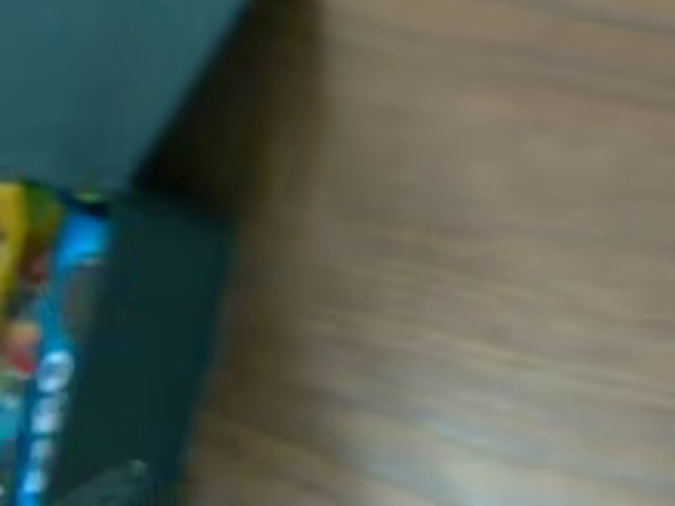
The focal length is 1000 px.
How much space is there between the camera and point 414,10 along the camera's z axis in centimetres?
43.4

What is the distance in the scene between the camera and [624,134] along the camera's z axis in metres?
0.387

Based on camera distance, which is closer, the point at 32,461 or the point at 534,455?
the point at 534,455

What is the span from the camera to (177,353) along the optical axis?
436 millimetres

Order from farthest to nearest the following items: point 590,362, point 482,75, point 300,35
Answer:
point 300,35
point 482,75
point 590,362

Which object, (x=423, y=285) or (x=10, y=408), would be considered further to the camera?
(x=10, y=408)

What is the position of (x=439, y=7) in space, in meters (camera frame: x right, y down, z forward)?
(0.044, -0.107, 0.429)

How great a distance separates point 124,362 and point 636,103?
0.736 ft

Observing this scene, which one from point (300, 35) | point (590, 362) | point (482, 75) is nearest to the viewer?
point (590, 362)

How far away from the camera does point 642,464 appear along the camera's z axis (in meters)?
0.370

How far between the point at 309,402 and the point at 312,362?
1.7cm

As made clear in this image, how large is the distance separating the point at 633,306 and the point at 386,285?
104 mm

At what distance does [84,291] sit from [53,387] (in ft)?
0.134

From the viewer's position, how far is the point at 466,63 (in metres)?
0.420

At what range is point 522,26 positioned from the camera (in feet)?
1.349

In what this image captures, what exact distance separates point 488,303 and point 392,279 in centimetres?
4.3

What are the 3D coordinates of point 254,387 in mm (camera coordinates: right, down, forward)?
(-33, 56, 445)

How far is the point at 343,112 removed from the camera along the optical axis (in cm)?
44.3

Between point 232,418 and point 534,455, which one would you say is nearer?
point 534,455

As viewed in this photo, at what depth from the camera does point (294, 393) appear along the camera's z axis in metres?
0.437

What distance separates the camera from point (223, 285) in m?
0.454

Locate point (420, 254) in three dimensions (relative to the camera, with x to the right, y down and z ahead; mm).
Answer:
(36, 0, 419)
